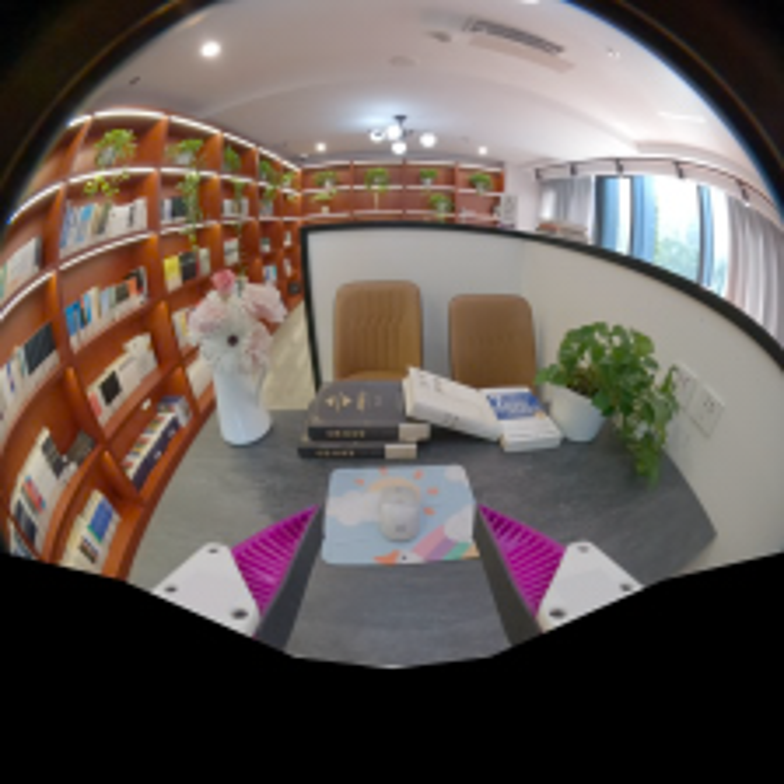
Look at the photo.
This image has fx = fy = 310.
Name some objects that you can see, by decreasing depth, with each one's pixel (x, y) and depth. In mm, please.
- green potted plant: [442, 204]; 3941 mm
- green potted plant: [376, 180]; 3762 mm
- green potted plant: [481, 183]; 3725 mm
- brown leather chair: [376, 327]; 1415 mm
- brown leather chair: [491, 337]; 1217 mm
- black hardcover book: [344, 411]; 623 mm
- white book: [449, 404]; 616 mm
- white flower vase: [243, 418]; 603 mm
- white flower vase: [579, 418]; 574 mm
- colorful mouse pad: [449, 505]; 494 mm
- green potted plant: [603, 372]; 470 mm
- white computer mouse: [397, 505]; 459 mm
- pink flower: [222, 281]; 436 mm

